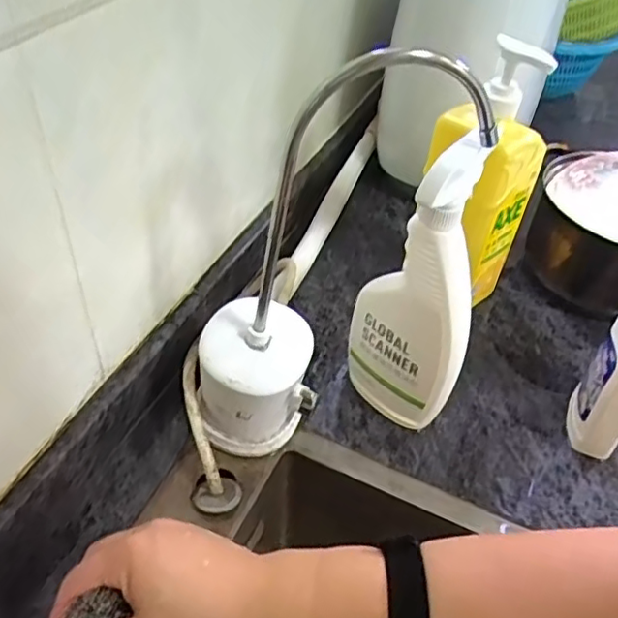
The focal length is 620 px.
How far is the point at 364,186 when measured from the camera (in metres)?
0.823

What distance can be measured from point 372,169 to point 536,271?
0.260 m

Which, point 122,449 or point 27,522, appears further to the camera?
point 122,449

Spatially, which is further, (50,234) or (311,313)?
(311,313)

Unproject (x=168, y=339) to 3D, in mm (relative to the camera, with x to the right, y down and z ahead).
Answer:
(-125, 27, 555)

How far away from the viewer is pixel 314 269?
0.714 m

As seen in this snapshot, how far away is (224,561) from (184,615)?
3.3 centimetres

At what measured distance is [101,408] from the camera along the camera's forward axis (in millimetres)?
500

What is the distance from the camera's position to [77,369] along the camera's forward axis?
0.474 m

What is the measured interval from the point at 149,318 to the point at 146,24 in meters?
0.241

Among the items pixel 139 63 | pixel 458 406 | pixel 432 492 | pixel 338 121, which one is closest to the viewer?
pixel 139 63

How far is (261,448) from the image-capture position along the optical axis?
21.41 inches

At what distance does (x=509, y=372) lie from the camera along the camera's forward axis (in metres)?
0.628

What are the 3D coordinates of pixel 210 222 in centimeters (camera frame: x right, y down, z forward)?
(-9.5, -8.3, 60.0)

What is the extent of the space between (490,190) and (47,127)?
1.207ft

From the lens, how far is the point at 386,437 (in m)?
0.566

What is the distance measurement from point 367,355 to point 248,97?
27.6cm

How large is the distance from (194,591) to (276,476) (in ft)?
0.864

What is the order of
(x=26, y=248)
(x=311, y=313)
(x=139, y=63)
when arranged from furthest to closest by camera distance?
(x=311, y=313)
(x=139, y=63)
(x=26, y=248)

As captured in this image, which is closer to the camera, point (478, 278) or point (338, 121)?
point (478, 278)

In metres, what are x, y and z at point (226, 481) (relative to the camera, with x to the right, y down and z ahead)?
(-0.070, 0.146, 0.527)

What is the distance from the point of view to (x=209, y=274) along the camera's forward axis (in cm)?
62.0

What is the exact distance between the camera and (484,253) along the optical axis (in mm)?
609
